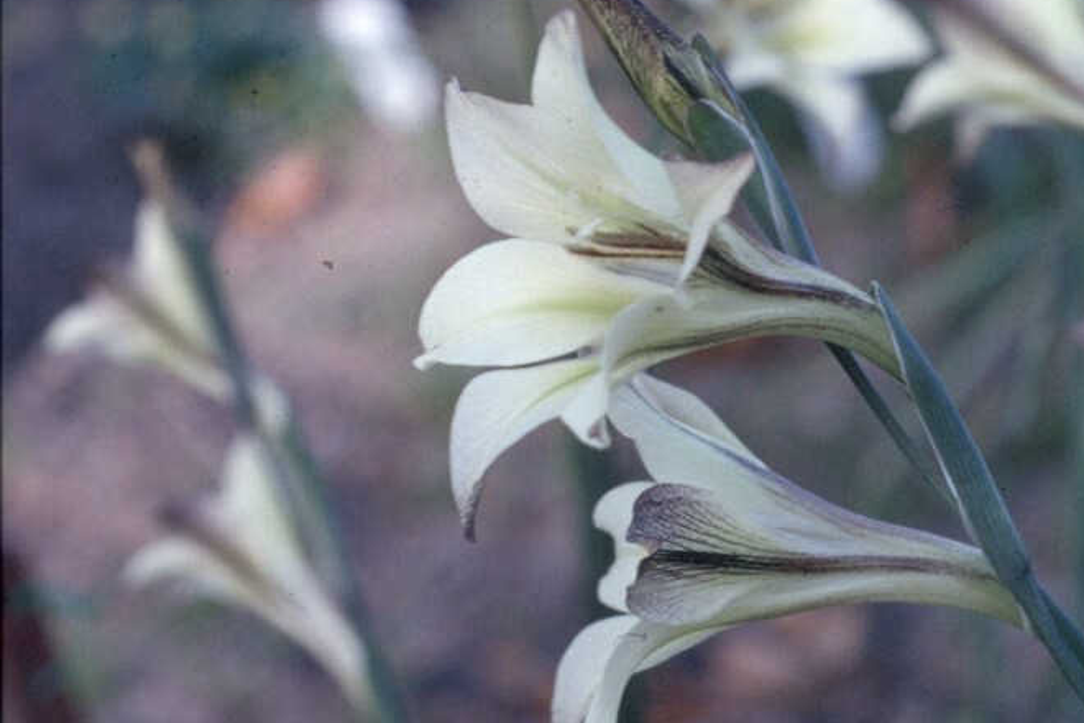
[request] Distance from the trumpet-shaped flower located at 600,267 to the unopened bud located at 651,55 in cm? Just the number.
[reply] 3.5
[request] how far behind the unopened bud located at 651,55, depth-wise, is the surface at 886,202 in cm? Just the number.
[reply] 81.4
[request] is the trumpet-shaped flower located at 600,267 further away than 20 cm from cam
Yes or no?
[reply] yes
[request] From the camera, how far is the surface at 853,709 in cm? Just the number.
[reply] 96.4
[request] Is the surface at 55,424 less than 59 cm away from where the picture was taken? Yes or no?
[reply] no
